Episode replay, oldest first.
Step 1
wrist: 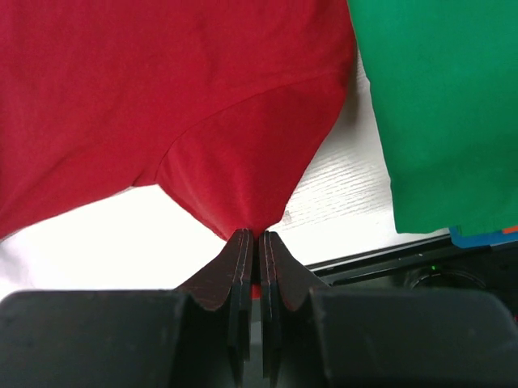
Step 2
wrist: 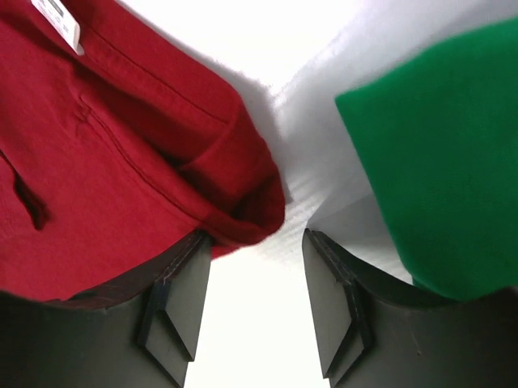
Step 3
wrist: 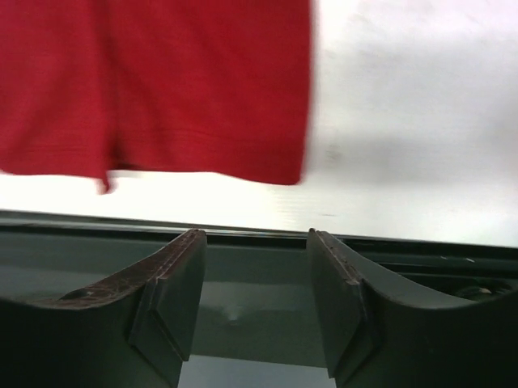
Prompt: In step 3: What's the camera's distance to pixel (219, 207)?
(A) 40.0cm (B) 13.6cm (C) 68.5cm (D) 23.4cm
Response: D

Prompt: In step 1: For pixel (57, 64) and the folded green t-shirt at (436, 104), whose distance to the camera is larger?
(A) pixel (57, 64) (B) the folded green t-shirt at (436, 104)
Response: A

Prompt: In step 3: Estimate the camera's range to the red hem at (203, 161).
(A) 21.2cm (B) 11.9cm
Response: A

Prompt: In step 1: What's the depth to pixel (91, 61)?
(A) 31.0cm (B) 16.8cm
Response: A

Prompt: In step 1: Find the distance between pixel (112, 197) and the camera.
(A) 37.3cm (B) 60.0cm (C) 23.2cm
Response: A

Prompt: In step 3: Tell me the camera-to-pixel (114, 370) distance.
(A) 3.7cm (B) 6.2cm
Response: B

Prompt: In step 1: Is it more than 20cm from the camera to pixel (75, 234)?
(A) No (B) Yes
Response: B

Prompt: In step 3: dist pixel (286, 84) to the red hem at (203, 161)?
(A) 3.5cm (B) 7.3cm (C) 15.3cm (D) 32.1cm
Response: B

